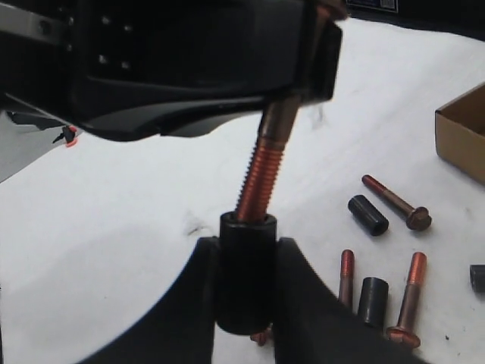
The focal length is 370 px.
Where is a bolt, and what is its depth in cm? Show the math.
Location: (261, 173)
Edge pixels: (246, 222), (285, 98)
Apparent size = sqrt((285 - 246)^2 + (222 - 98)^2) = 130 px
Actual size ≈ 3.7 cm
Depth = focal length * actual size / apparent size = 370 * 3.7 / 130 = 10.5 cm
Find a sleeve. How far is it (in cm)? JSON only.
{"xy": [246, 282], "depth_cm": 10.4}
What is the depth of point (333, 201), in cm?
34.9
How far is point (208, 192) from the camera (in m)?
0.411
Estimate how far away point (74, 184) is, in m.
0.508
